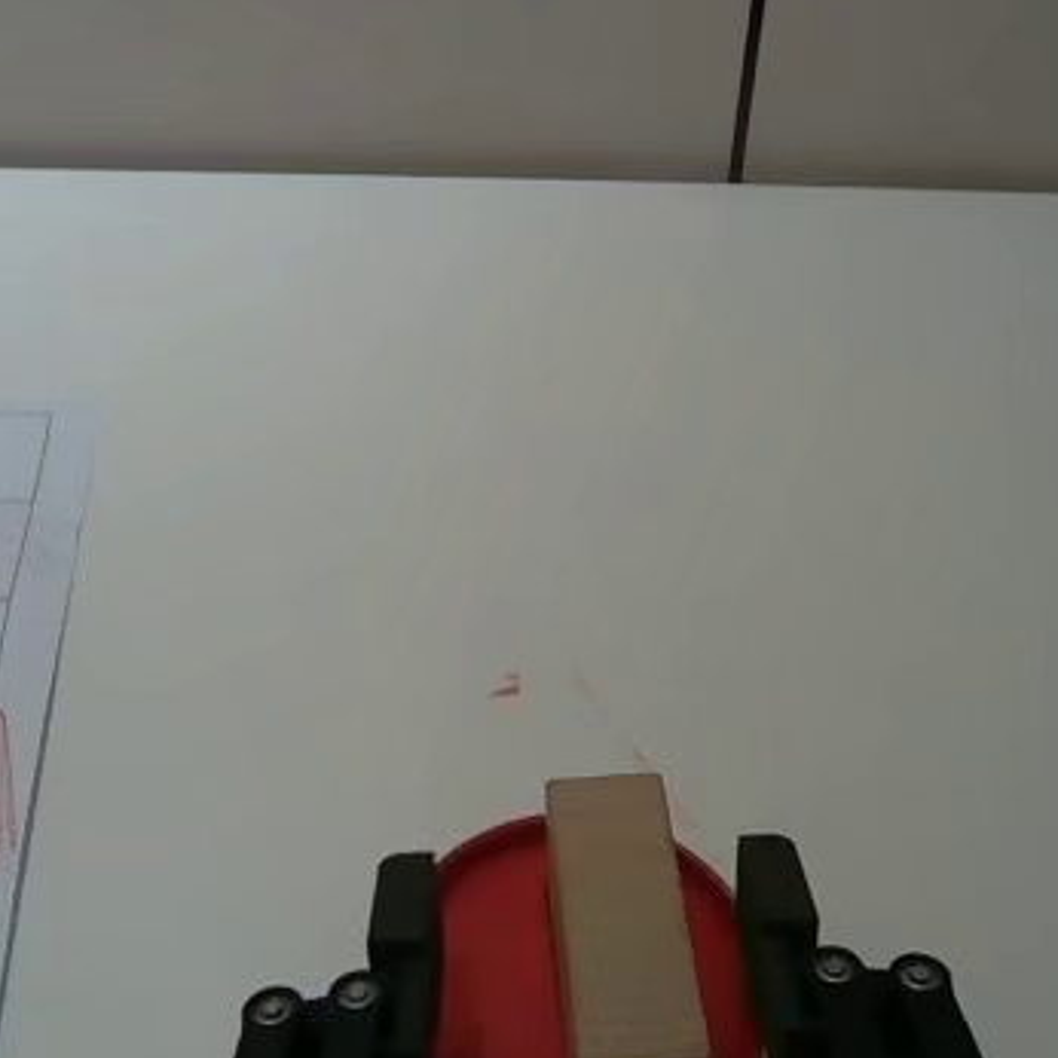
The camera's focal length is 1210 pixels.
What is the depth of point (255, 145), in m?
0.373
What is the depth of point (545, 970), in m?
0.195
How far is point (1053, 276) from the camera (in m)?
0.339
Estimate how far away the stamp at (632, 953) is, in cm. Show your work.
Real span ≈ 1.7 cm
Edges: (560, 962), (691, 947)
Span in the image = √((691 - 560)² + (962 - 947)²) = 132 px
Depth = focal length × real span / span in the image = 1210 × 1.7 / 132 = 15.6 cm
